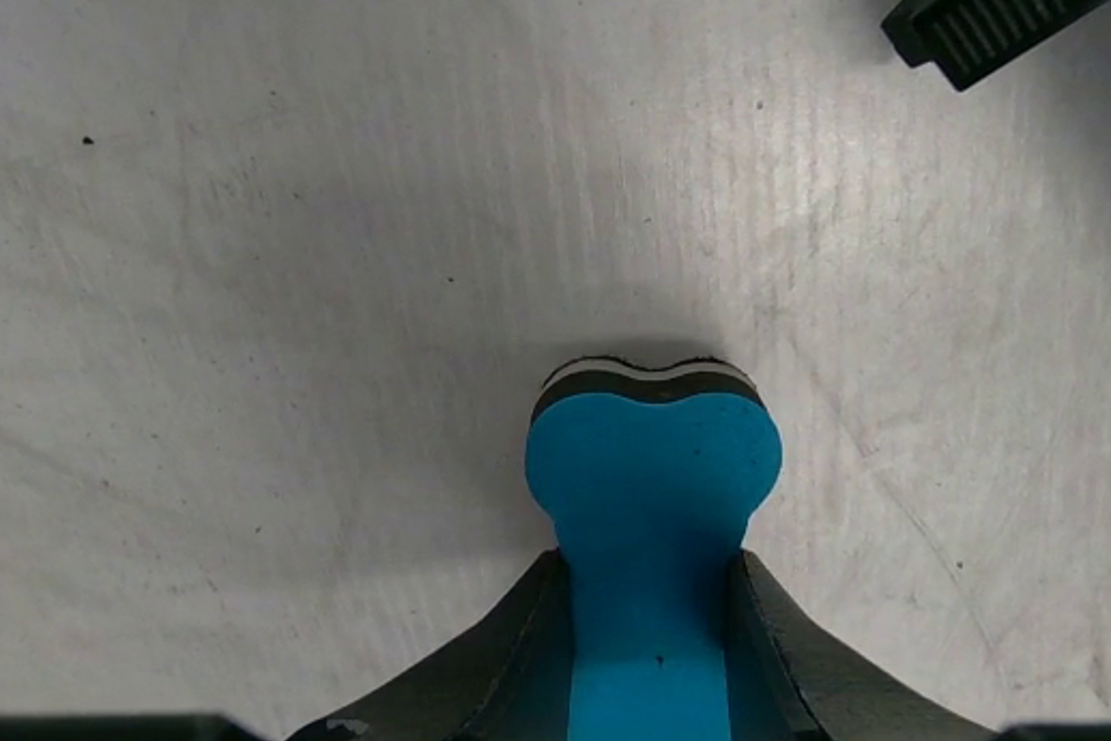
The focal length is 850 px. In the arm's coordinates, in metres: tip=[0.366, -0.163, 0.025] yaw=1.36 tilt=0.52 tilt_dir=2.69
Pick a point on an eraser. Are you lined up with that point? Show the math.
Eraser: at (652, 490)
Going straight down, the gripper lands at: (651, 567)
Offset right in the image ≈ -0.003 m
Offset up in the image ≈ 0.023 m
Image right, in the arm's axes = (cos(yaw), sin(yaw)) = (cos(1.36), sin(1.36)) = (0.209, 0.978)
Image up, in the arm's axes = (-sin(yaw), cos(yaw)) = (-0.978, 0.209)
Move = offset right × image right + offset up × image up = -0.003 × (0.209, 0.978) + 0.023 × (-0.978, 0.209) = (-0.023, 0.002) m
Target = tip + move = (0.366, -0.163) + (-0.023, 0.002) = (0.343, -0.161) m
Length of the move = √((-0.023)² + 0.002²) = 0.023 m
Lined up (within 0.02 m)? 0.023 ≥ 0.02, so no
